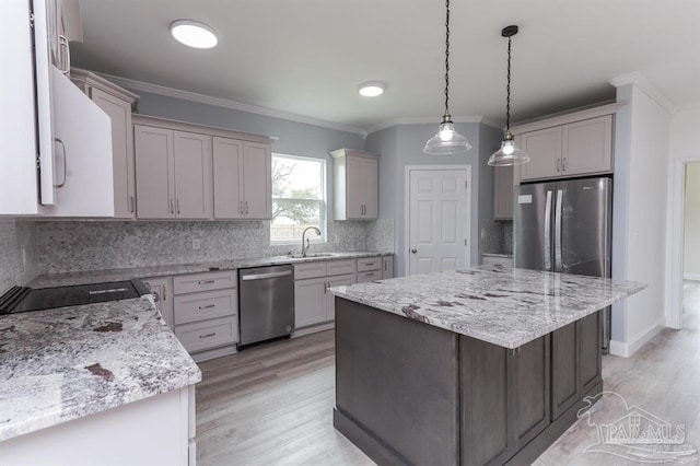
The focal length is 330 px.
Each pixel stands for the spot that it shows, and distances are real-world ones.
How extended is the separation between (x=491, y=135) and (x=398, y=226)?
181 cm

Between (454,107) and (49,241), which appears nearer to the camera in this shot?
(49,241)

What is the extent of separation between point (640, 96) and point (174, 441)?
4.52 m

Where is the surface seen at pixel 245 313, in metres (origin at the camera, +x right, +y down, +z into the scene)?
(-1.07, 0.83, 3.38)

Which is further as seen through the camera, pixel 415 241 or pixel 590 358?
pixel 415 241

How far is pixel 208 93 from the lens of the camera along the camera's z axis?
139 inches

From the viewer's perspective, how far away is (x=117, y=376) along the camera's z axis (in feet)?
2.82

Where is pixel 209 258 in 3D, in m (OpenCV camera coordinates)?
(-1.59, 0.29, 3.72)

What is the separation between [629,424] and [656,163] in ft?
9.80

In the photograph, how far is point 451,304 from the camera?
1.65m

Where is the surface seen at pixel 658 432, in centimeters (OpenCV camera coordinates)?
(196, 126, 209)

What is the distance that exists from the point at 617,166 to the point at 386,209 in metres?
2.60

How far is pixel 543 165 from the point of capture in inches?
147

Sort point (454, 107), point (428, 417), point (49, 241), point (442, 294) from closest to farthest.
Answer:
1. point (428, 417)
2. point (442, 294)
3. point (49, 241)
4. point (454, 107)

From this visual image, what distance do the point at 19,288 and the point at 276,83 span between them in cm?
260

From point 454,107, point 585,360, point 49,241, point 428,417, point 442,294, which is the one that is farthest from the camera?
point 454,107

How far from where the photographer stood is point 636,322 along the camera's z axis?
11.2 feet

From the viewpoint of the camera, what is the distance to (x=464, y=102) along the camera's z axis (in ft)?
12.6

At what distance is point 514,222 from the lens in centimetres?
391

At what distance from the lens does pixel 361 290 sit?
198cm

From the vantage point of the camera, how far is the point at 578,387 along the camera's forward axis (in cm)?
218

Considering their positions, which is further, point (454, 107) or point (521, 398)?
point (454, 107)

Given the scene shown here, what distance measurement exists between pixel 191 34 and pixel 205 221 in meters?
1.81
